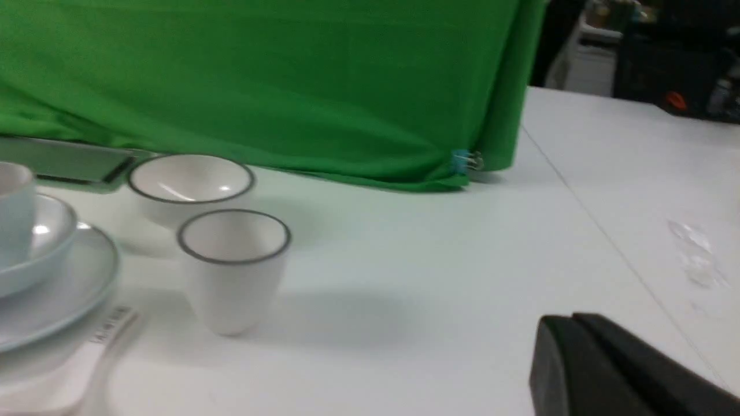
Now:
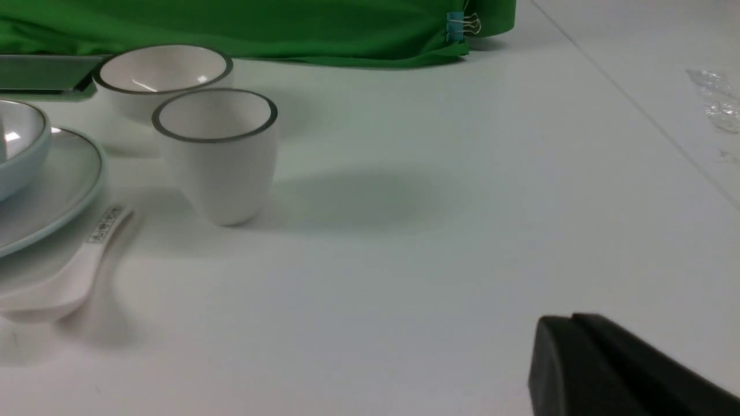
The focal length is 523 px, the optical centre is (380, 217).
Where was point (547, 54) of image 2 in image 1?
[541, 192]
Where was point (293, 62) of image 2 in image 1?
[307, 175]
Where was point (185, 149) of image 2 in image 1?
[200, 266]
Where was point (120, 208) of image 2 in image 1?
[127, 309]
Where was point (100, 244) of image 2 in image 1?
[103, 344]
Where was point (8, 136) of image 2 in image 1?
[37, 229]
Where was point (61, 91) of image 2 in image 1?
[89, 182]
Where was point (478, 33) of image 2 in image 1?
[480, 169]
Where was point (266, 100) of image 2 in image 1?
[282, 225]
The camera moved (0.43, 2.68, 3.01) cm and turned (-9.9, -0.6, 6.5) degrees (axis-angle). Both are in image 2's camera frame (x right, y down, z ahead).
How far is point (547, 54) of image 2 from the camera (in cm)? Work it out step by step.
Match in image 1: (541, 192)
Lens distortion: small
With the camera's turn undone = (541, 192) rotated by (9.9, 0.6, -6.5) degrees = (542, 81)
Parallax in y = 81 − 54 = 27 px
Pixels from centre = 81 − 217 = -136 px
Depth = (focal length × move down − pixels from centre × move ahead) ÷ parallax = (523 × 2.68 − (-136) × 3.01) ÷ 27 = (1401.64 − (-409.36)) ÷ 27 = 1811 ÷ 27 = 67.1 cm
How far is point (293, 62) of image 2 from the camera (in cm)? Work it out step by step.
Match in image 1: (307, 175)
Lens distortion: small
With the camera's turn undone = (307, 175) rotated by (9.9, 0.6, -6.5) degrees = (301, 91)
Parallax in y = 91 − 62 = 29 px
Pixels from centre = 91 − 217 = -126 px
Depth = (focal length × move down − pixels from centre × move ahead) ÷ parallax = (523 × 2.68 − (-126) × 3.01) ÷ 29 = (1401.64 − (-379.26)) ÷ 29 = 1780.9 ÷ 29 = 61.4 cm
